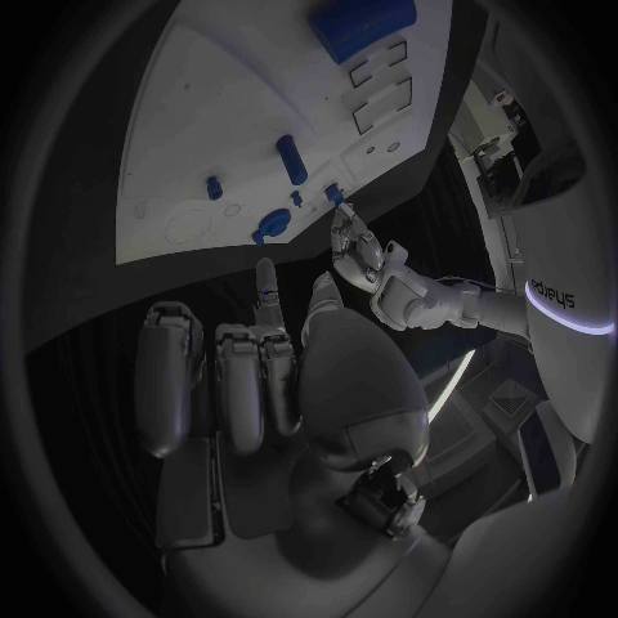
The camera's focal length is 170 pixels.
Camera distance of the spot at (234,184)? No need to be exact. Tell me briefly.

The camera is 152 millimetres from the spot at (234,184).

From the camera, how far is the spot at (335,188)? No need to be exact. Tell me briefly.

I'd estimate 260 millimetres.

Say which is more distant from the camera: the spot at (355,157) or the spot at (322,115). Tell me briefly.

Probably the spot at (355,157).

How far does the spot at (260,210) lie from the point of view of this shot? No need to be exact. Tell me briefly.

The depth is 248 millimetres.

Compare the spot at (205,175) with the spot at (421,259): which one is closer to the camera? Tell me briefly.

The spot at (205,175) sits closer.

